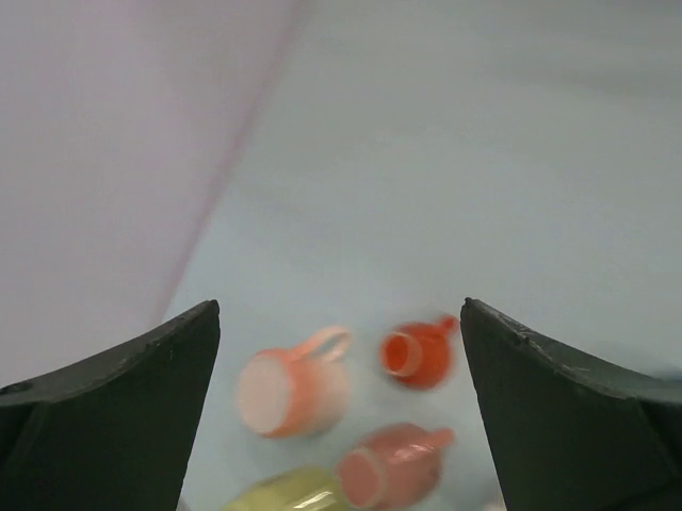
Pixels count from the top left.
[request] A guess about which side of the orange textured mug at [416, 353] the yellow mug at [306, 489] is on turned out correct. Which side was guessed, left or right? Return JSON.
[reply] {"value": "left"}
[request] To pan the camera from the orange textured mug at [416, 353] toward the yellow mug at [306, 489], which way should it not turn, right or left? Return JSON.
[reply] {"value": "right"}
